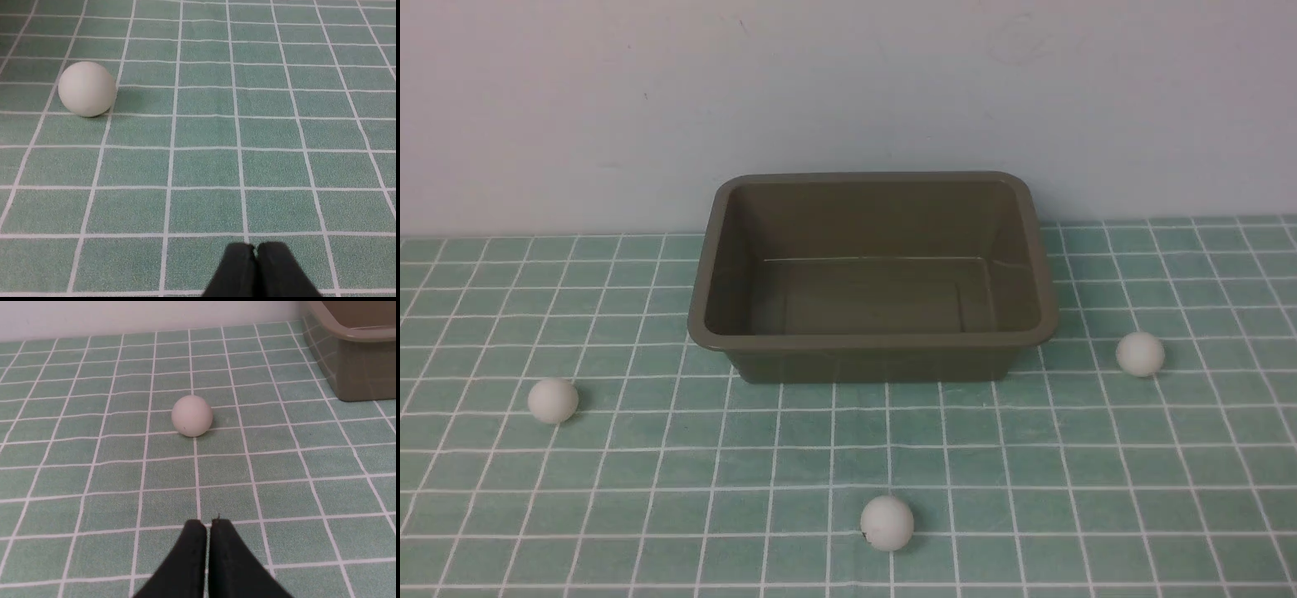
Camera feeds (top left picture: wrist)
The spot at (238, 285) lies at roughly 94 mm from the camera.
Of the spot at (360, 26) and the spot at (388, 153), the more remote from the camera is the spot at (360, 26).
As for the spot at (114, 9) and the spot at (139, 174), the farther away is the spot at (114, 9).
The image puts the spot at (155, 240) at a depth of 306 mm.
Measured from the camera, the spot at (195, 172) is 352 mm away.
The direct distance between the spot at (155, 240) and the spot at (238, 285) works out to 217 mm.
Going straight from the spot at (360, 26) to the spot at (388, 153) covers 203 mm.
